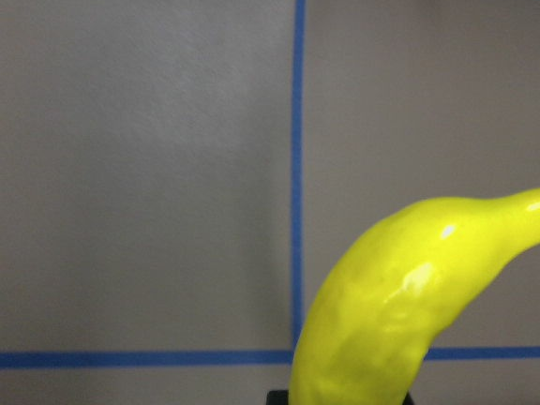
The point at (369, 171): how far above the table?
Approximately 0.0cm.
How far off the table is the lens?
Approximately 34.0cm.
